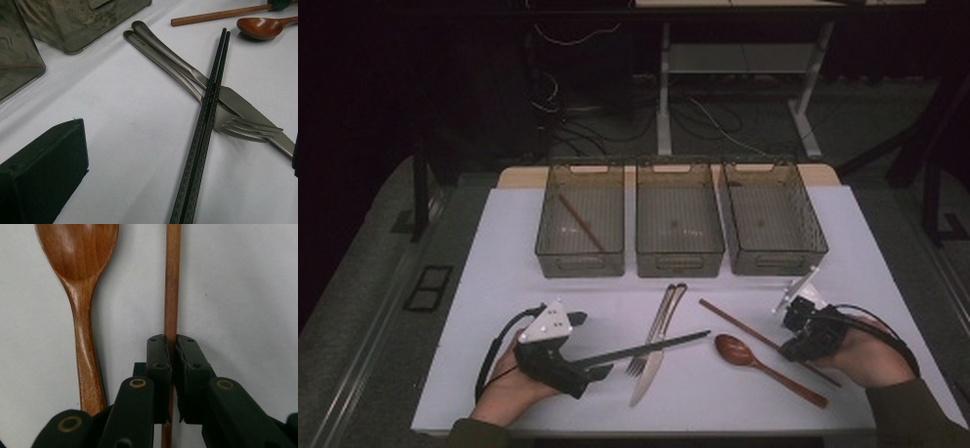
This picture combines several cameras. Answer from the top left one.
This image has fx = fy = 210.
What's the difference between how far pixel <221, 5> is and how far the metal fork at <249, 127> is from the camera? In centimeters, please. A rough figure will do.
Roughly 14 centimeters.
Estimate depth: pixel <14, 19>. In centimeters, please. A rough figure will do.
Pixel <14, 19> sits about 16 centimeters away.
How far away does pixel <69, 84> sit from the point where this was shot? In centimeters, please. A rough figure will do.
That's 20 centimeters.
Let me check the distance from the metal fork at <249, 127> to pixel <14, 19>. In centimeters, please. A rough figure will do.
About 19 centimeters.
the depth at pixel <225, 95>? In centimeters, please. A rough figure will do.
Estimated at 18 centimeters.
